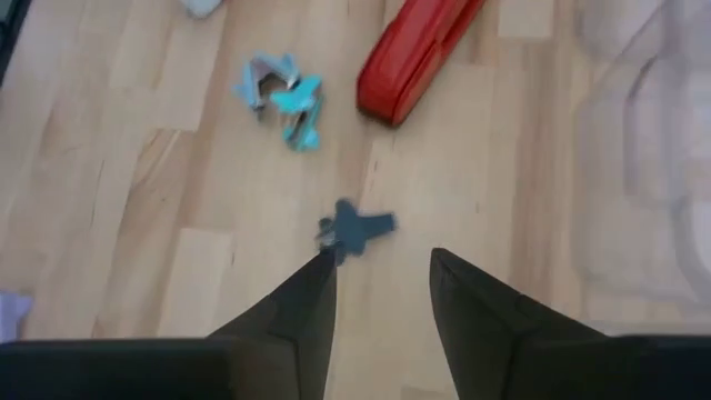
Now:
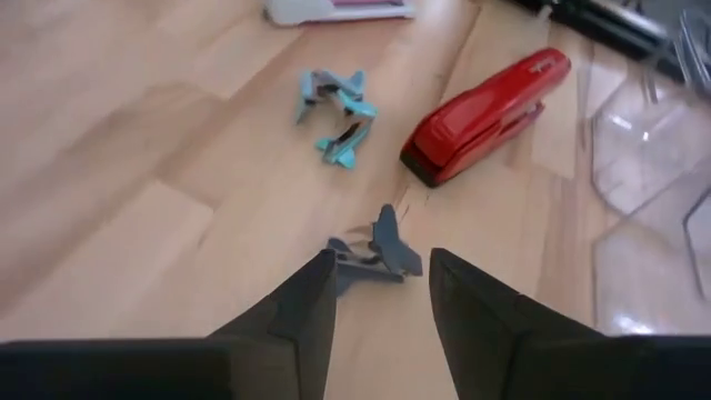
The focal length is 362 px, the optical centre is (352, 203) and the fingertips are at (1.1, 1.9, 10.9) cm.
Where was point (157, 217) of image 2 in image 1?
[197, 256]
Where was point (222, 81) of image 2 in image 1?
[186, 110]
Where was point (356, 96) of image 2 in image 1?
[292, 80]
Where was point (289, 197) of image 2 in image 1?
[278, 196]
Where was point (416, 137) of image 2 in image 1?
[359, 95]
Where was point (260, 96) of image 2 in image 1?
[221, 106]
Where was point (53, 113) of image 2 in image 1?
[97, 207]
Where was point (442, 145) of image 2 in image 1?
[384, 96]
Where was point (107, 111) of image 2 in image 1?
[125, 187]
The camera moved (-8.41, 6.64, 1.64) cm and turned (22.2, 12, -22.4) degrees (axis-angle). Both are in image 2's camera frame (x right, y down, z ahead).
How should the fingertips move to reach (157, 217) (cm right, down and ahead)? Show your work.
Match in image 1: (197, 256)
Lens distortion: small
Without the rotation = (197, 256) rotated by (-22.2, -12, 22.4) degrees = (30, 329)
Shift in x = 30 - 157 = -127 px
Pixels from centre = 30 - 352 = -322 px
Depth = (focal length * move right - pixels from centre * move ahead) / shift = (362 * (-8.41) - (-322) * 1.64) / (-127) = (-3044.42 - (-528.08)) / (-127) = -2516.34 / (-127) = 19.8 cm
Right of the camera = (x - centre x) * depth / focal length = (157 - 352) * 19.8 / 362 = -10.7 cm
Down from the camera = (y - centre y) * depth / focal length = (217 - 203) * 19.8 / 362 = 0.8 cm
From the fingertips = (right, down, depth) - fingertips = (-10.7, 0.8, 19.8) - (1.1, 1.9, 10.9) = (-11.8, -1.1, 8.9) cm
Between the fingers? no
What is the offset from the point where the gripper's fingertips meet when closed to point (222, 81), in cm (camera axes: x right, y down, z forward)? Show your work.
Match in image 1: (186, 110)
Lens distortion: small
Without the rotation = (186, 110) rotated by (-22.2, -12, 22.4) degrees = (124, 172)
Shift in x = 124 - 222 = -98 px
Pixels from centre = 124 - 352 = -228 px
Depth = (focal length * move right - pixels from centre * move ahead) / shift = (362 * (-8.41) - (-228) * 1.64) / (-98) = (-3044.42 - (-373.92)) / (-98) = -2670.5 / (-98) = 27.2 cm
Right of the camera = (x - centre x) * depth / focal length = (222 - 352) * 27.2 / 362 = -9.8 cm
Down from the camera = (y - centre y) * depth / focal length = (81 - 203) * 27.2 / 362 = -9.2 cm
From the fingertips = (right, down, depth) - fingertips = (-9.8, -9.2, 27.2) - (1.1, 1.9, 10.9) = (-10.9, -11.1, 16.3) cm
Between the fingers? no
